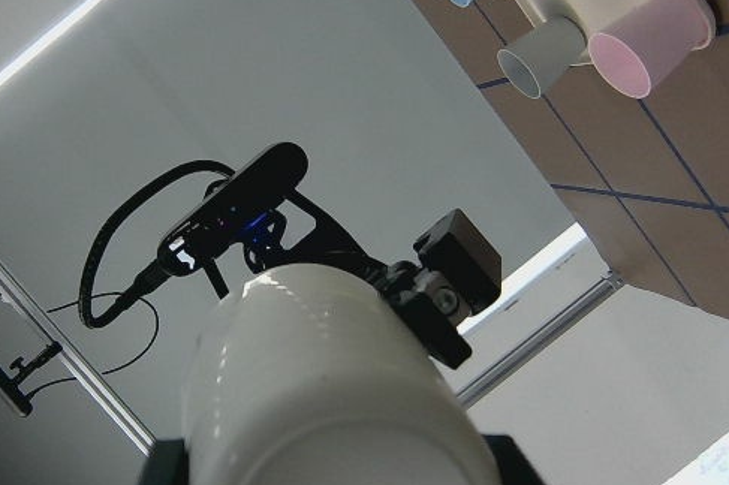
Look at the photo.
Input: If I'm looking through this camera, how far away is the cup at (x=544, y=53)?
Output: About 84.0 cm from the camera.
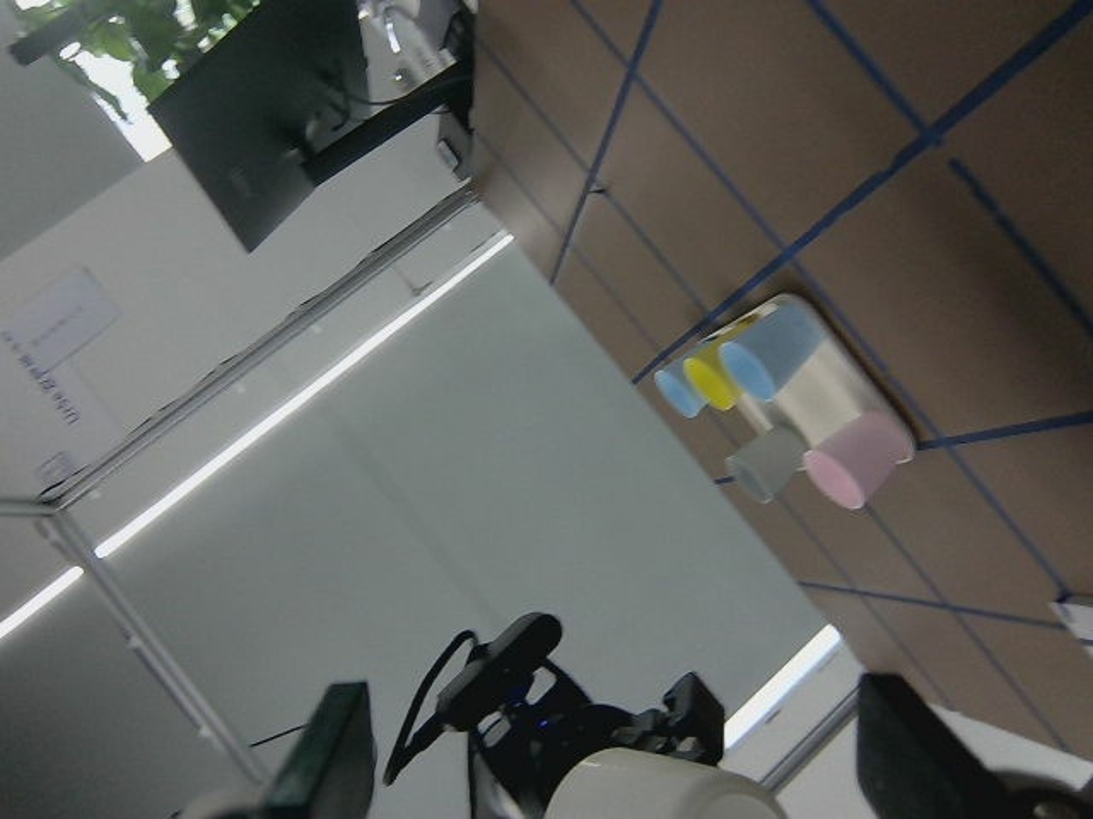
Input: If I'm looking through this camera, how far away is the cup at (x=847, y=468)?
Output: About 78.4 cm from the camera.
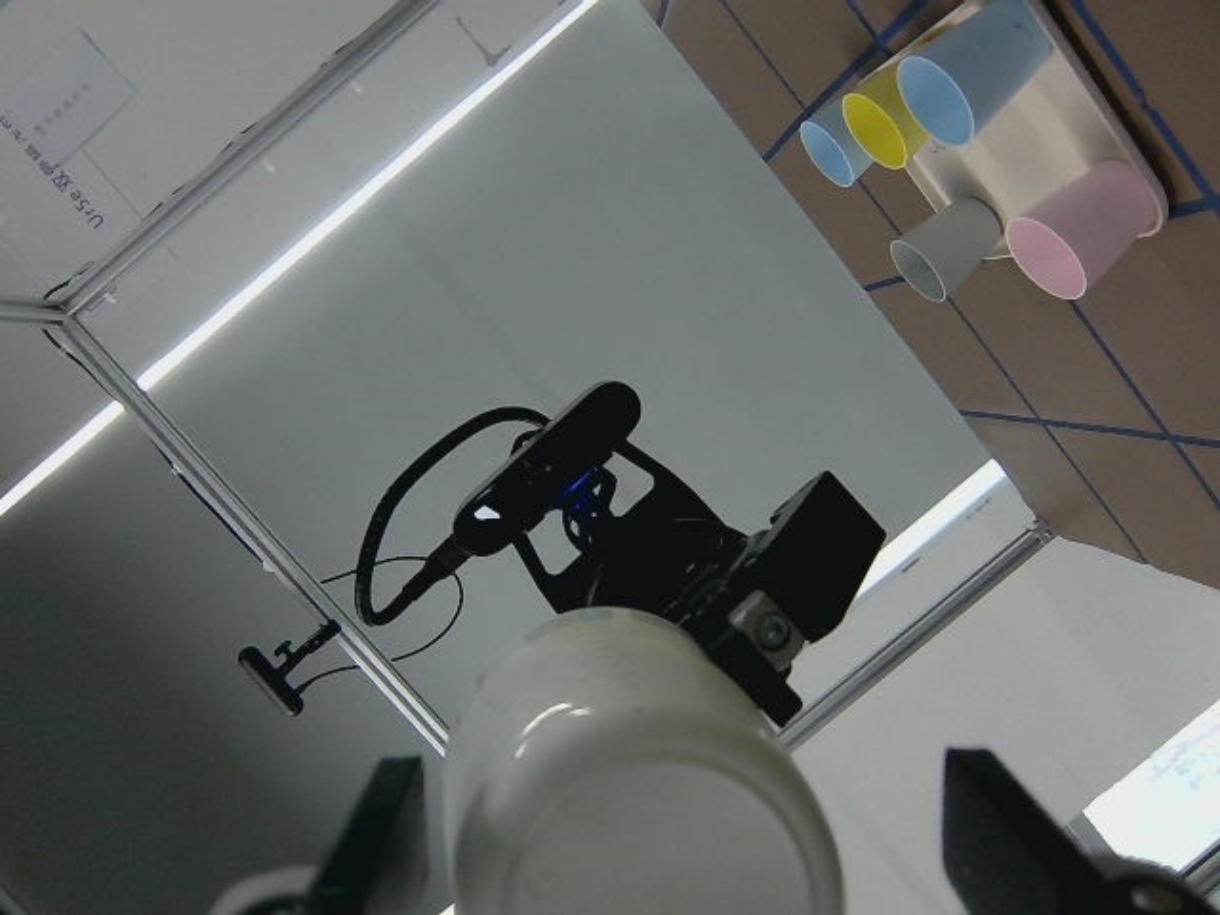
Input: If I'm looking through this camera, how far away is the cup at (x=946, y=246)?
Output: About 84.2 cm from the camera.
